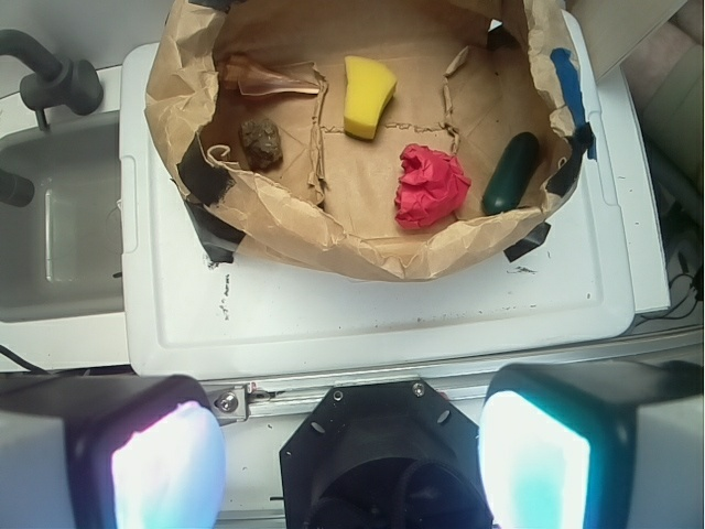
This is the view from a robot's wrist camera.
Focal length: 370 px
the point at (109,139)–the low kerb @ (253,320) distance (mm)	Low kerb not visible
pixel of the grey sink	(61,243)
